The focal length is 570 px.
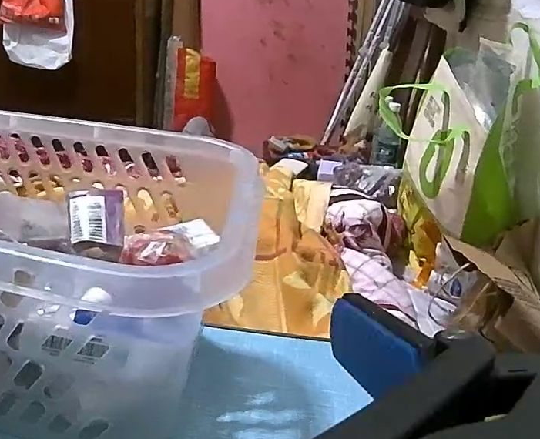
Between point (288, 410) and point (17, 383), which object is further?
point (288, 410)

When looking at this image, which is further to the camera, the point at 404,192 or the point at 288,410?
the point at 404,192

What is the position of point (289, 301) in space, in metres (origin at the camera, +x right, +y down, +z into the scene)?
(0.031, 0.124, 0.869)

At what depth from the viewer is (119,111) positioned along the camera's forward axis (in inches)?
93.51

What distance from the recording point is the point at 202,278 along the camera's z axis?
21.2 cm

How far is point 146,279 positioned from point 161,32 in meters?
2.49

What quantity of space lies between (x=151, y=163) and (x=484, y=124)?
62.8 cm

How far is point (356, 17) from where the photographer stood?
2.65 meters

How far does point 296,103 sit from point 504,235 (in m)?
1.93

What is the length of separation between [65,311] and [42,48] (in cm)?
230.5

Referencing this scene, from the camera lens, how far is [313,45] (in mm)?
2662

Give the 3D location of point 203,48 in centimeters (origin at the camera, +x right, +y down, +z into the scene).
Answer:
(-30.4, -81.2, 265.2)

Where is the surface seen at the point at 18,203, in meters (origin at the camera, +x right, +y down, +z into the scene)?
(-0.146, -0.008, 0.312)

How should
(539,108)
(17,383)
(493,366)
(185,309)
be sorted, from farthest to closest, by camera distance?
(539,108), (17,383), (185,309), (493,366)

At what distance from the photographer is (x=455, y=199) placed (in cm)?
91.2

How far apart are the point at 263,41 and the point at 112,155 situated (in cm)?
242.0

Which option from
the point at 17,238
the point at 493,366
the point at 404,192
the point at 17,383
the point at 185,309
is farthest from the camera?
the point at 404,192

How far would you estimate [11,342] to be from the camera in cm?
23.4

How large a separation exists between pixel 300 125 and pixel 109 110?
0.94 metres

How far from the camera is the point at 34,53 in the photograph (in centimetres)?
222.2

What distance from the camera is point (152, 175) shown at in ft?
1.21

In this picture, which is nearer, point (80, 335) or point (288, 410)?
point (80, 335)

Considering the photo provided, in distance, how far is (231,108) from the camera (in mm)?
2762
